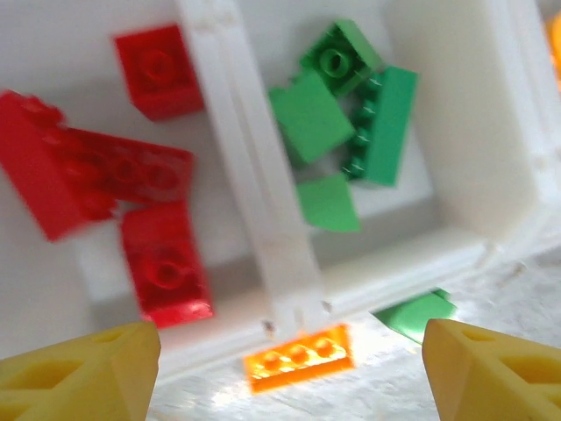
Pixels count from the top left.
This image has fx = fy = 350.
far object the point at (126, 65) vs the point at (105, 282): The point at (105, 282).
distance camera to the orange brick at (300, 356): 202 mm.
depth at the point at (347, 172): 200 mm.
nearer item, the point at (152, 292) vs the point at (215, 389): The point at (152, 292).
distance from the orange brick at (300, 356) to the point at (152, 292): 95 mm.
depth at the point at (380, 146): 182 mm.
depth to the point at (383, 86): 181 mm.
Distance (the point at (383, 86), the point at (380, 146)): 32 mm.
